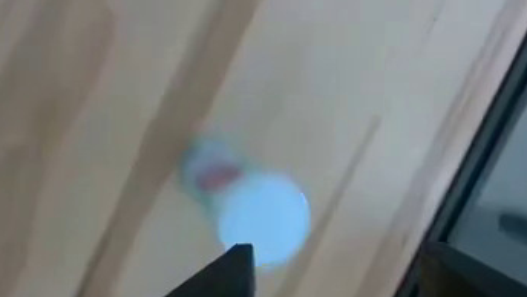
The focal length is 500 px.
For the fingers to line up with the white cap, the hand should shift 2 centimetres to the left.
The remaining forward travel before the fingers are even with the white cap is 3 centimetres.
